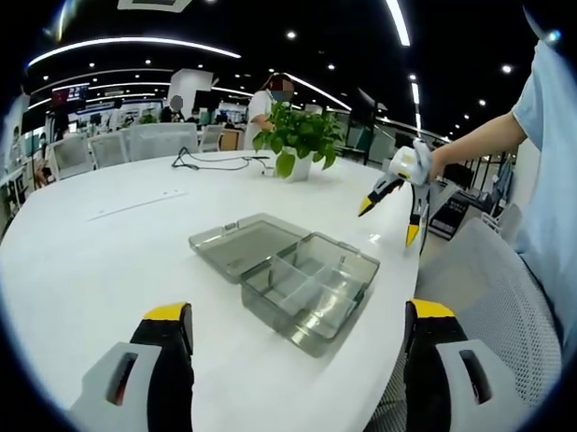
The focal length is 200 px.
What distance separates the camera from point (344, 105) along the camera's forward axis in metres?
4.914

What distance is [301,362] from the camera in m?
0.155

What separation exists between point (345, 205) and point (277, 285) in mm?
415

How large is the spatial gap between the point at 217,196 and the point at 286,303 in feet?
1.204

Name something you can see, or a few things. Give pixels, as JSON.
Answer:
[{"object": "box", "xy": [311, 285]}]

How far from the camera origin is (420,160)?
0.922ft

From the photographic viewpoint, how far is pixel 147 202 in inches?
15.85

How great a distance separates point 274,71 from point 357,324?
5.725 m

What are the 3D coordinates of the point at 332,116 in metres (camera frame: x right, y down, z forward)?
(0.173, -0.399, 0.700)

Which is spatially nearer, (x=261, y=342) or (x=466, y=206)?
(x=261, y=342)

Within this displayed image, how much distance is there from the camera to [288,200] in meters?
0.553

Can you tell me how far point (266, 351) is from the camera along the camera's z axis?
6.38 inches

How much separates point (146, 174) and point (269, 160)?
0.648 metres

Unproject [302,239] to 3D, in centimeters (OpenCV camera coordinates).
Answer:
(2.1, 3.4, 28.9)

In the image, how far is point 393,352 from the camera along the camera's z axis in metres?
0.164

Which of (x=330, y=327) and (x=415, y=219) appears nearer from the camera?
(x=330, y=327)

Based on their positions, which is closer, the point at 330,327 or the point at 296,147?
the point at 330,327

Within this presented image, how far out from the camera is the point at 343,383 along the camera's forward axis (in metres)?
0.133
